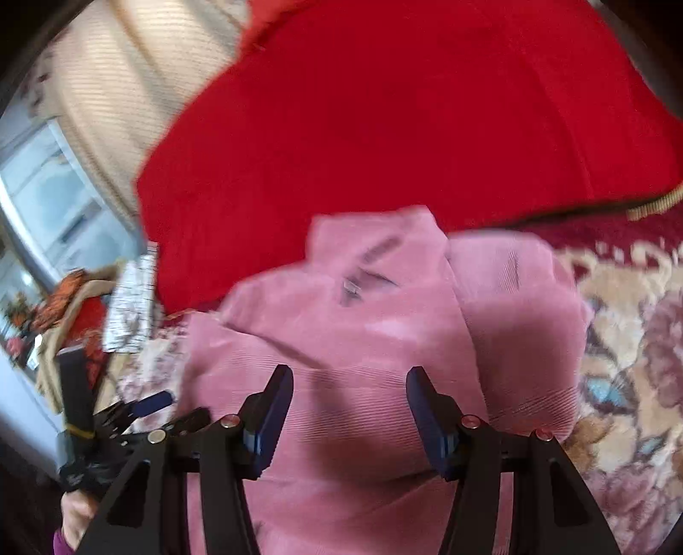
Query: Let me check the distance from the surface at <440, 260> to the surface at <129, 302>.
Result: About 891 millimetres
Query: Taking depth into account, what's the distance between the surface at <535, 434> and the surface at <488, 109>?
Result: About 338 millimetres
Query: Give a pixel on any garment, and its distance along the optical axis in millimeters.
Result: <376, 342>, 181 millimetres
